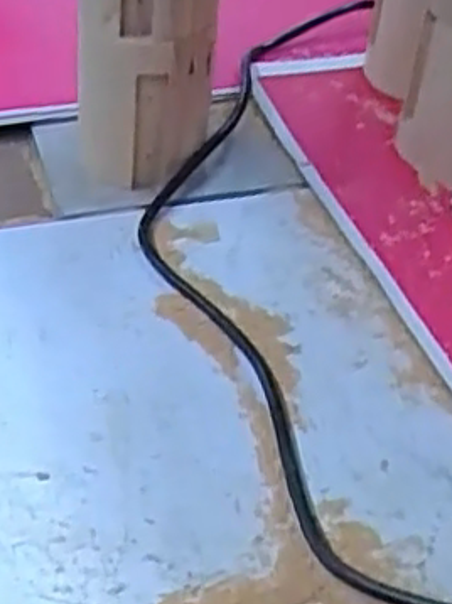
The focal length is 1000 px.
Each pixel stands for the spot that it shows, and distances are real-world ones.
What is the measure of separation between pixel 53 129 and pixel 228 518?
0.32m

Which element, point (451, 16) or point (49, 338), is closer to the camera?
point (49, 338)

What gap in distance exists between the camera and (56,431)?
458 millimetres

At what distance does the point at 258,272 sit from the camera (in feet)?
1.83

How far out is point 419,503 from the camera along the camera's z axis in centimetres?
45.3

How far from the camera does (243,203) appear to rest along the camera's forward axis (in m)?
0.61

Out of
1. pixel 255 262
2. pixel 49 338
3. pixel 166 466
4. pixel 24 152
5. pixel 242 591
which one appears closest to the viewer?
pixel 242 591

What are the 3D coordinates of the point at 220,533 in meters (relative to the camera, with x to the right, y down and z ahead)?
(-0.003, 0.098, 0.429)

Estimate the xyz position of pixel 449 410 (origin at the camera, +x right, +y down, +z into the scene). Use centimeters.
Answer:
(10.6, 5.2, 49.6)

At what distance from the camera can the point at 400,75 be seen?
67.4 centimetres

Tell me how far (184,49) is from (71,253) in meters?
0.13

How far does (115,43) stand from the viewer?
54.8cm

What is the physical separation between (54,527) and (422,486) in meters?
0.16

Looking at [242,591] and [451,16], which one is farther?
[451,16]

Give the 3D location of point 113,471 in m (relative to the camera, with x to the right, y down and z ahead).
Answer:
(-0.050, 0.076, 0.448)

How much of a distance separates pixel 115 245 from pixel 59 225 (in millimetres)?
40

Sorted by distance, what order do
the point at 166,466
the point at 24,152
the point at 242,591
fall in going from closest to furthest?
the point at 242,591 < the point at 166,466 < the point at 24,152

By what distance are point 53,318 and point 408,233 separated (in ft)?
0.72

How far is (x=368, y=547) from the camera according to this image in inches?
17.03

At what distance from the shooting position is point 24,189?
0.60 metres

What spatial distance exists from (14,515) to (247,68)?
387 millimetres

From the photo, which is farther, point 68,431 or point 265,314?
point 265,314

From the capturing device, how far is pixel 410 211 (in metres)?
0.62
